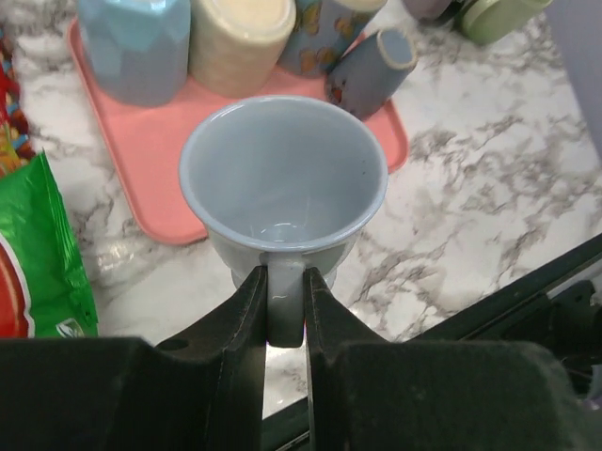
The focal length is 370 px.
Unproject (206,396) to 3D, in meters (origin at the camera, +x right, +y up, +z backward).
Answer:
(-0.014, -0.023, -0.052)

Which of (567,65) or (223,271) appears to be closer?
(223,271)

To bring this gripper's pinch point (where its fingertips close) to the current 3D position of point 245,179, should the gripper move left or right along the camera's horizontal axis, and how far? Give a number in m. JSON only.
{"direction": "left", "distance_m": 0.022}

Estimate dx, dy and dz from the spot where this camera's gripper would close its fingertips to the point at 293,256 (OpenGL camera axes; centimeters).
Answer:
(0.3, 0.9, 1.4)

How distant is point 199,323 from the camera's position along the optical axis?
90 millimetres

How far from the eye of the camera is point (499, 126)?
517 millimetres

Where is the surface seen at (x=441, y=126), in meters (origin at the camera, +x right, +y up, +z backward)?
(0.178, 0.134, -0.473)

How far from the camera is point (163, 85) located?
1.015ft

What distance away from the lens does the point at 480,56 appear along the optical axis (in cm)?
52.7

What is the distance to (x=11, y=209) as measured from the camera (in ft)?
0.70

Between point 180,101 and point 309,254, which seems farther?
point 180,101

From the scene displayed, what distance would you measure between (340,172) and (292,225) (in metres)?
0.04

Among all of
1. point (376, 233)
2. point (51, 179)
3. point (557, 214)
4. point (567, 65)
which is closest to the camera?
point (51, 179)

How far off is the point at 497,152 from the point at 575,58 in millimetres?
303

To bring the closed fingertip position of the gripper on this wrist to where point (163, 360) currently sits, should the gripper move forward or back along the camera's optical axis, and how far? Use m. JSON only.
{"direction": "back", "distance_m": 0.108}

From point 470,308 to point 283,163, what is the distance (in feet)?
1.16

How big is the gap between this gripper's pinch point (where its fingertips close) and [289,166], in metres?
0.07

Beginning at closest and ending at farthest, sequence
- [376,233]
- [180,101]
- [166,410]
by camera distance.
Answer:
1. [166,410]
2. [180,101]
3. [376,233]

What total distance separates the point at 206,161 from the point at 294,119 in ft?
0.16

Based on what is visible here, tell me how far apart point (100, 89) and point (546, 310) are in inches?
22.45

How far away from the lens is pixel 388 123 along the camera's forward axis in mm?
436

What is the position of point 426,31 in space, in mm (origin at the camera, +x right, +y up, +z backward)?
(166, 268, -493)

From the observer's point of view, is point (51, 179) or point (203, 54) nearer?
point (51, 179)

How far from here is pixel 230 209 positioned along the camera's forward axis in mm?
181

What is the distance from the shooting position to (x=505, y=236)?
48.5 cm

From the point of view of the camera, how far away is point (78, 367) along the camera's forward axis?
3.3 centimetres

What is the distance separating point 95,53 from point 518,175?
1.717 ft
